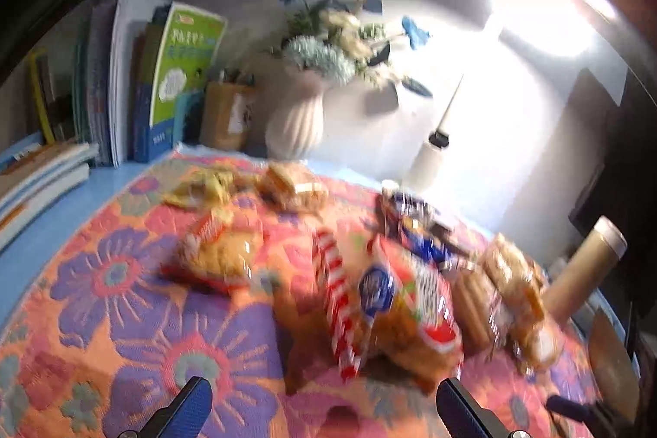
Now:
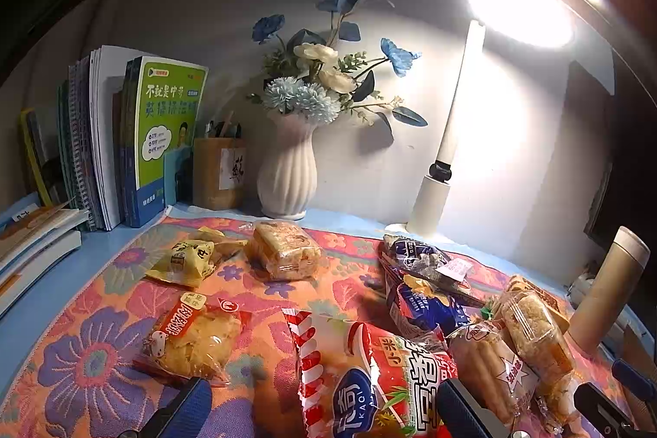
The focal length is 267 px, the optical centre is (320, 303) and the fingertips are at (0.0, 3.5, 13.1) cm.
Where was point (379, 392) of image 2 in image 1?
[397, 281]
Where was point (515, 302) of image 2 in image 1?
[497, 251]
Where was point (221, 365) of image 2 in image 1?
[249, 267]
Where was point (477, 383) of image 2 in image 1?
[462, 310]
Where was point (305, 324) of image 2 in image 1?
[326, 237]
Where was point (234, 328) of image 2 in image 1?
[258, 240]
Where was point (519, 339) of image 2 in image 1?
[500, 279]
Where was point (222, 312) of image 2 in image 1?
[246, 228]
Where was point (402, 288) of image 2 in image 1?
[402, 227]
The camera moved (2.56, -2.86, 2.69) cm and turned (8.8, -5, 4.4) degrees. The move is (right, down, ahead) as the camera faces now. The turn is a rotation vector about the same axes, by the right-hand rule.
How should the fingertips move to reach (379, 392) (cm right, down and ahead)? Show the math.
Match in image 1: (397, 281)
Lens distortion: small
With the camera's turn undone = (397, 281) rotated by (-8.8, 5, -4.4) degrees = (422, 315)
Disparity in y = 315 − 392 = -77 px
Pixels from centre = 315 − 303 = 12 px
Depth = (focal length × move down − pixels from centre × move ahead) ÷ disparity = (267 × (-2.86) − 12 × 2.69) ÷ (-77) = (-763.62 − 32.28) ÷ (-77) = -795.9 ÷ (-77) = 10.3 cm
Right of the camera ≈ 2.4 cm
Down from the camera ≈ 3.6 cm
From the fingertips = (right, down, depth) − fingertips = (2.4, 3.6, 10.3) − (0.0, 3.5, 13.1) = (2.4, 0.1, -2.8) cm
Between the fingers? maybe
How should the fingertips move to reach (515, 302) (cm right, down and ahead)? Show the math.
Match in image 1: (497, 251)
Lens distortion: too large to triangulate
Depth ≈ 16.2 cm
Right of the camera ≈ 14.7 cm
Down from the camera ≈ -0.1 cm
From the fingertips = (right, down, depth) − fingertips = (14.7, -0.1, 16.2) − (0.0, 3.5, 13.1) = (14.7, -3.6, 3.1) cm
Between the fingers? no
